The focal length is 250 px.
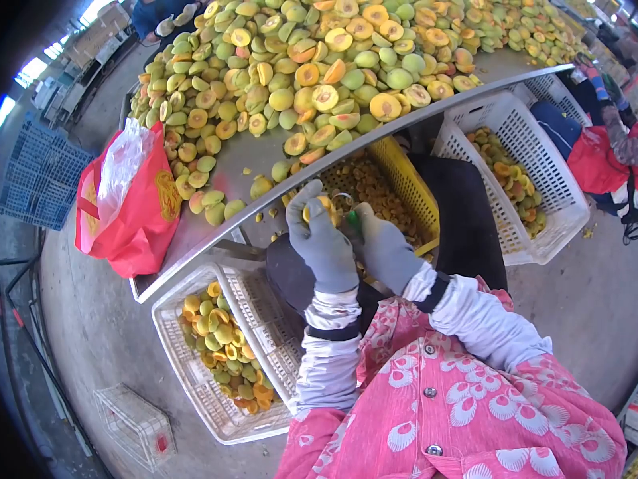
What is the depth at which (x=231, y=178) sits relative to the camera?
1.909ft

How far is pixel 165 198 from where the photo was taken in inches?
18.19

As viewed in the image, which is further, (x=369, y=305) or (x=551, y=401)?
(x=369, y=305)

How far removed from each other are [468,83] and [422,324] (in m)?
0.602

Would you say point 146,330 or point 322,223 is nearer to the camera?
point 322,223

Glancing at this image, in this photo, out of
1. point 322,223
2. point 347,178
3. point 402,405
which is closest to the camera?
point 402,405

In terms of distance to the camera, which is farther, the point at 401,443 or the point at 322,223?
the point at 322,223

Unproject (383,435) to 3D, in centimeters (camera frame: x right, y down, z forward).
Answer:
(5.9, 19.7, 18.2)

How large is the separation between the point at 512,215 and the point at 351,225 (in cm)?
49.1

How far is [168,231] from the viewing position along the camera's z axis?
54.5 cm

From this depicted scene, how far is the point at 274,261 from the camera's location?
0.534m

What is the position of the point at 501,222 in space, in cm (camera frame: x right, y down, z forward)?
(55.0, -5.8, 59.8)

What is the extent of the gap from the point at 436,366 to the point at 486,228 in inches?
12.52

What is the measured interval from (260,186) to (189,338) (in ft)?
2.044

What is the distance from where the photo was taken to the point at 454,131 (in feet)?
1.948

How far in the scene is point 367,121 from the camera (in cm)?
49.0

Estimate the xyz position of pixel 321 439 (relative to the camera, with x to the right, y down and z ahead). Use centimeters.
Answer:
(-0.6, 24.0, 22.4)

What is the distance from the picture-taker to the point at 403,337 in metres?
0.394

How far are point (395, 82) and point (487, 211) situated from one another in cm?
36.0

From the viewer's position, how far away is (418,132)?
33.63 inches

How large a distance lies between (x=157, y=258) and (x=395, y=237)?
0.596m

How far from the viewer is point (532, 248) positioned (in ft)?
1.552

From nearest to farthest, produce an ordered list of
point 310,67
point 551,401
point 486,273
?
point 551,401 < point 486,273 < point 310,67
